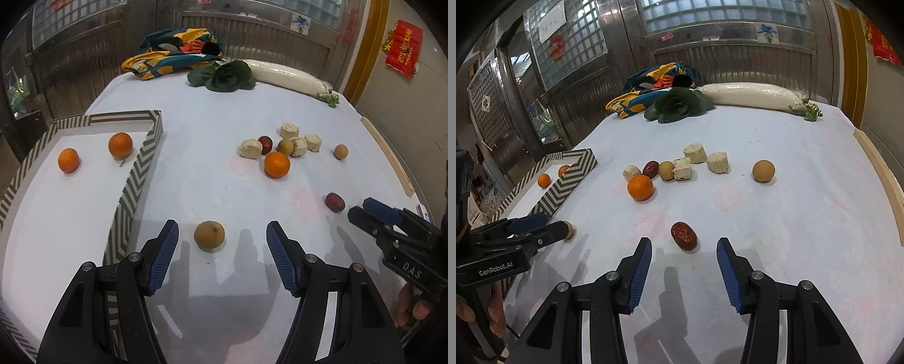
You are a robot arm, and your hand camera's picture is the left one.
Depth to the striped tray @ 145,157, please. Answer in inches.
The camera is 6.8 inches from the striped tray @ 145,157.
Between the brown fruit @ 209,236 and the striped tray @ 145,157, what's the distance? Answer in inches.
That's roughly 4.3 inches.
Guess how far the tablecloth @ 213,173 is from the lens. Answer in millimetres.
Roughly 197 millimetres.
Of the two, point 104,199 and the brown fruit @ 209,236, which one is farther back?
Point 104,199 is further.
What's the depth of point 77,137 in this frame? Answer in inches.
Around 8.3 inches.
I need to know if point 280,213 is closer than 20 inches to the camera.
Yes.
